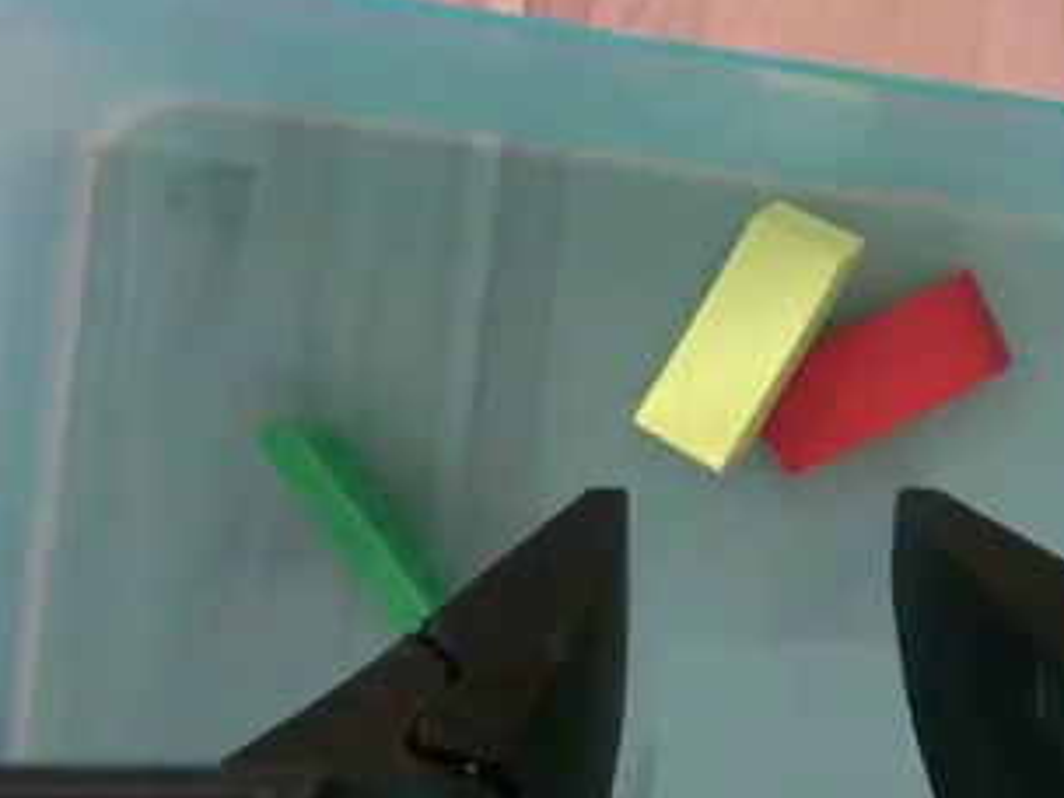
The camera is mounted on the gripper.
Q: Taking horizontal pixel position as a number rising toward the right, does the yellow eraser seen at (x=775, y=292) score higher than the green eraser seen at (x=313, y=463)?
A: yes
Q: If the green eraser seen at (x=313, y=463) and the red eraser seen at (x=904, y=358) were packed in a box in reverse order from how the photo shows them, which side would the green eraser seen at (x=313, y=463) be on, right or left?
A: right
